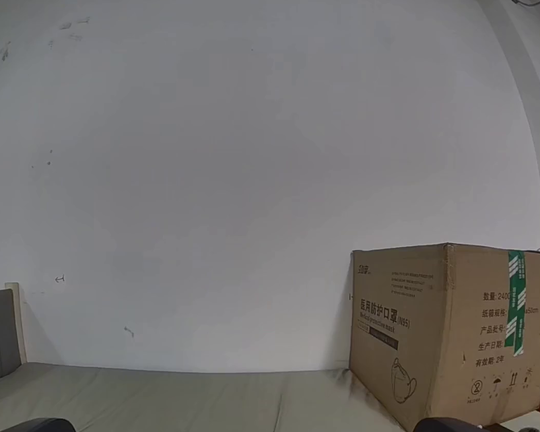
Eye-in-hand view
what depth is the point at [395, 190] at
Tell me briefly. The camera is 48.4 inches from the point at [395, 190].
Work out how far the point at [252, 71] is from the camera's viewpoint. Tell me briefly. Looks like 49.9 inches.
Is the point at [92, 337] less than 30 inches from the camera? True or false? false
Is distance camera to the point at [186, 333] smaller than 24 inches? True or false? false
what is distance between the point at [255, 316] and the point at [252, 71]
Tell me briefly. I get 42.3 inches.
Give me the depth of the point at [145, 52]. Tell me briefly. I'd say 49.1 inches.
